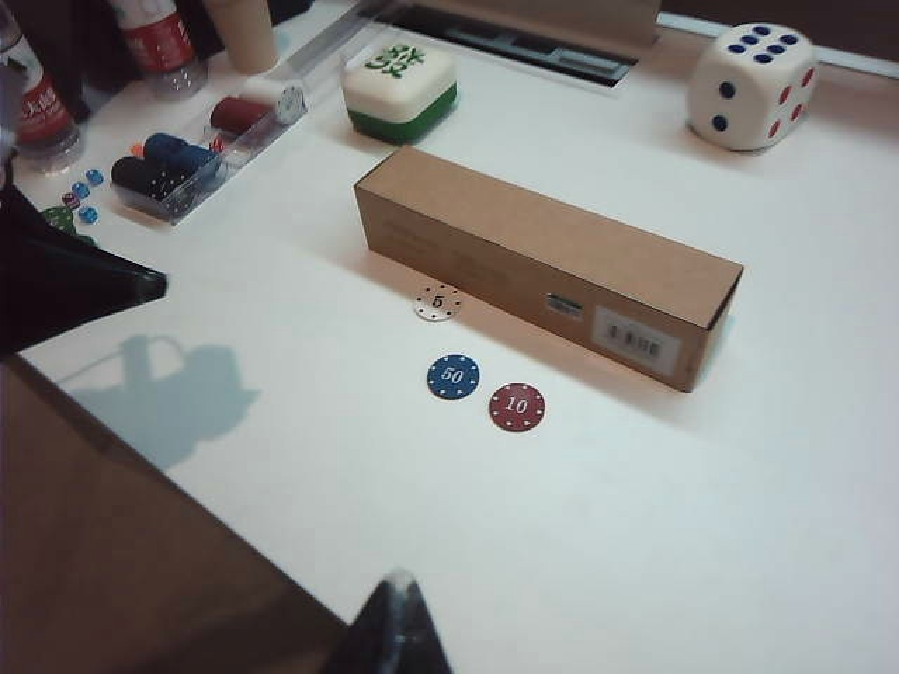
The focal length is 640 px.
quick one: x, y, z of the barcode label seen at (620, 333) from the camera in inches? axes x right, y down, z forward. (4.4, 0.0, 17.2)
